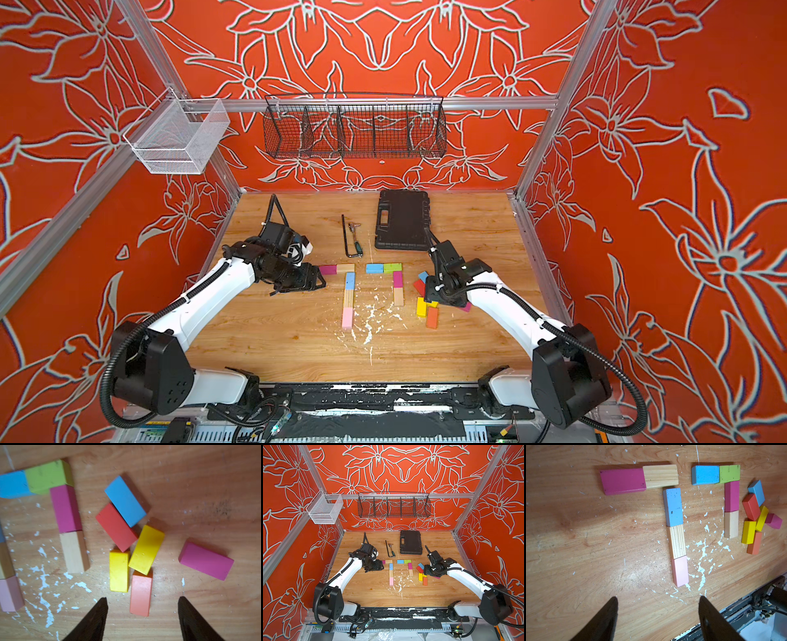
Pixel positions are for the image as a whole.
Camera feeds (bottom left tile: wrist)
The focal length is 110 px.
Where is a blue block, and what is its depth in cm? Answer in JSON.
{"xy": [125, 501], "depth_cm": 14.7}
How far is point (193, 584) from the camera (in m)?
0.17
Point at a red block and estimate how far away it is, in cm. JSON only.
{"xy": [116, 527], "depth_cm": 15.4}
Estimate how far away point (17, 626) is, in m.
0.23
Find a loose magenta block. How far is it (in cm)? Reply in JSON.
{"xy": [206, 561], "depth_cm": 14.3}
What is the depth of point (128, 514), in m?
0.15
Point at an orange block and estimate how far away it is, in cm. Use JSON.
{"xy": [141, 608], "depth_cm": 16.8}
